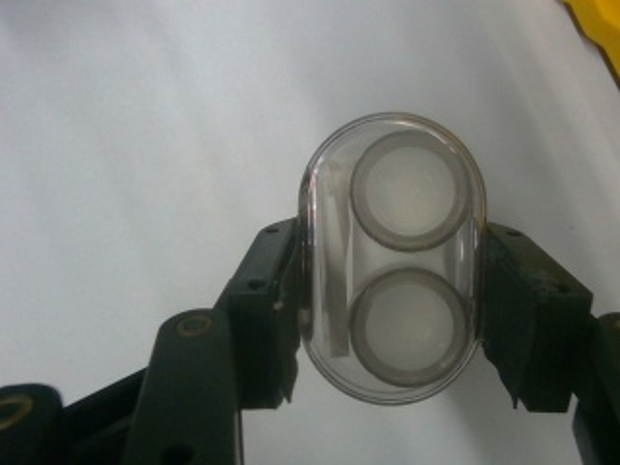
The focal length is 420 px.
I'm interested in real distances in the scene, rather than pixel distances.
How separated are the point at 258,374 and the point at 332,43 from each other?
0.172 meters

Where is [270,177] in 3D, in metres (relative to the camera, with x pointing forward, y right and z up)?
(0.200, -0.018, 0.026)

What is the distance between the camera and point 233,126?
204mm

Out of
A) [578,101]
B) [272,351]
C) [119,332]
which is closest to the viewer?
[272,351]

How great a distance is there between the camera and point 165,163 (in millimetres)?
208

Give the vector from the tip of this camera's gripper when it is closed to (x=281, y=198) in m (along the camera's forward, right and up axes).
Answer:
(0.088, -0.031, 0.022)

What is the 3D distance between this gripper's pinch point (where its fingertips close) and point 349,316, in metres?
0.036

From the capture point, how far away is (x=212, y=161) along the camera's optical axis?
0.672 ft

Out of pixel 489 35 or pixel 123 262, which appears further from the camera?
pixel 123 262

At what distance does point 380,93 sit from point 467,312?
0.462 feet

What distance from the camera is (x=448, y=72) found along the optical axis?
0.622 feet

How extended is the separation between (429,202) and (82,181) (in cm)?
19.2

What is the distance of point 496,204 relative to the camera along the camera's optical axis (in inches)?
7.28

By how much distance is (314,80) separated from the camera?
0.199m

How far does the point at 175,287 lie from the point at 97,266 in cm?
4.0

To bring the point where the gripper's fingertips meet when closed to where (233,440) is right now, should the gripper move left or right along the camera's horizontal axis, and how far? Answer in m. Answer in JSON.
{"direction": "left", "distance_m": 0.027}

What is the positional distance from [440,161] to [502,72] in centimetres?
14.3

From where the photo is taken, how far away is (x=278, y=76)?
0.201 meters

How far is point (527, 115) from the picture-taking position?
0.184 m

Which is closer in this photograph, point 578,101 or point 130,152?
point 578,101

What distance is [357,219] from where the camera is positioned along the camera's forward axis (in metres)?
0.078

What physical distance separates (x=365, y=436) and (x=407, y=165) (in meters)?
0.156

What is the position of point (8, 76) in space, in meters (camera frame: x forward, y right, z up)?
(0.222, -0.149, 0.078)

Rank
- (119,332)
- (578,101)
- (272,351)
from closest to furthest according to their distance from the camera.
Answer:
1. (272,351)
2. (578,101)
3. (119,332)

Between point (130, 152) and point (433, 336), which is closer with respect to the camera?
point (433, 336)

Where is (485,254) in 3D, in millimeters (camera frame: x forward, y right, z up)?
(81, 35, -4)

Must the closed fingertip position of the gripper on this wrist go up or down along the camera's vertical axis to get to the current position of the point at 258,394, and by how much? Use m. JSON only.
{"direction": "down", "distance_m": 0.021}
